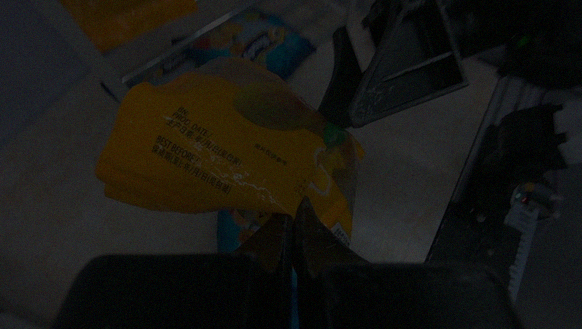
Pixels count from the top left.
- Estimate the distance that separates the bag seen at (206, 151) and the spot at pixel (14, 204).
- 0.562 meters
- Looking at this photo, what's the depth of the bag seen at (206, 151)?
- 0.106 meters
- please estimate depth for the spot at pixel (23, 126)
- 0.533 meters
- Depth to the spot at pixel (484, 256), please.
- 0.443 meters
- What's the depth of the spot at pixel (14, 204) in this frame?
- 0.472 meters
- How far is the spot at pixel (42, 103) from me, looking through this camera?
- 0.552 meters
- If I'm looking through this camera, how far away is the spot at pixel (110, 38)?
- 0.309 meters
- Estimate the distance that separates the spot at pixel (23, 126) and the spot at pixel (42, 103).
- 0.052 meters
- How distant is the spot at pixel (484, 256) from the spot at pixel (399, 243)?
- 0.126 meters
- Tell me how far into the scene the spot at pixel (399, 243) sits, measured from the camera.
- 0.457 meters
